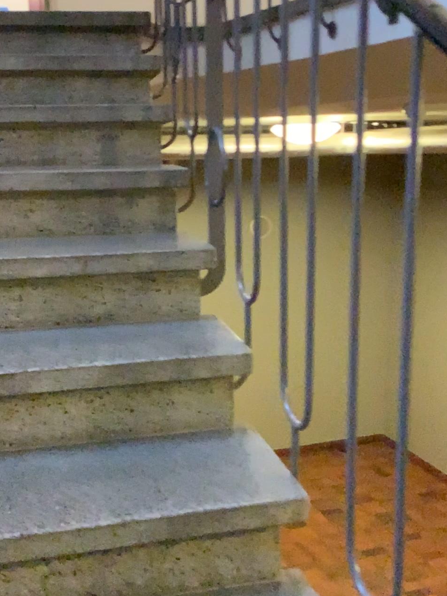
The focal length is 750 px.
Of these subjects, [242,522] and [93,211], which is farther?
[93,211]

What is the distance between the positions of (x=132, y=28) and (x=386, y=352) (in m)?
1.92

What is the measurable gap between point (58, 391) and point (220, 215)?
2.00ft

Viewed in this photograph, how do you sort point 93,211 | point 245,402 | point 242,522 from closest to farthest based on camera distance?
point 242,522, point 245,402, point 93,211

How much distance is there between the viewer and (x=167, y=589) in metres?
1.22

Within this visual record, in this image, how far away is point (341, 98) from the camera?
8.38 feet

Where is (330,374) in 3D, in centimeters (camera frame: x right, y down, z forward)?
(19, 13, 133)

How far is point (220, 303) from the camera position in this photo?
5.87ft

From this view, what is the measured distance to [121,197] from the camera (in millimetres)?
1955

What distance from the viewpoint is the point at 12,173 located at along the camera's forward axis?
1880 millimetres

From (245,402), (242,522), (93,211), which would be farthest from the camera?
(93,211)

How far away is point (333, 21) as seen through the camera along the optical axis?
2.16 metres

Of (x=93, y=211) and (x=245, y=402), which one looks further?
(x=93, y=211)

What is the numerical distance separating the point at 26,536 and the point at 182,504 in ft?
0.80

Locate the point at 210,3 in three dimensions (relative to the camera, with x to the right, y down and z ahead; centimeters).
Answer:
(-3, -65, 167)

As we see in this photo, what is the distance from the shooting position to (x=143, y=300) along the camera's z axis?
172 cm

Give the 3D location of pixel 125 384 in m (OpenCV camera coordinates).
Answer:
(-0.19, 0.17, 1.43)

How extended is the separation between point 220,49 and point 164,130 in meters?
0.51

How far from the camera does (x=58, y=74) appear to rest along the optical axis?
2423mm

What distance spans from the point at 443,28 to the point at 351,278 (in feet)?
1.52

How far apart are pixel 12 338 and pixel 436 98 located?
1.64m

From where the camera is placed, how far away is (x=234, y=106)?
248 cm
